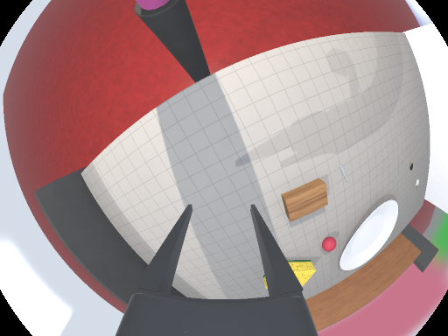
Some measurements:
### Depth estimate for pixel (x=367, y=179), please.
248 mm

### How far into the scene is the ball at (x=329, y=244), counting from the camera?
260 mm

### Does the plate at (x=370, y=236) lie farther from the camera than the block at (x=305, y=200)? Return a boolean.
true

### Calculate the distance from the ball at (x=329, y=244) to pixel (x=252, y=61).
377 mm

### Measure the block at (x=305, y=200) to the plate at (x=370, y=236), straight line.
346 mm

### If I'm looking through this camera, how far away is pixel (x=115, y=185)?
256 mm

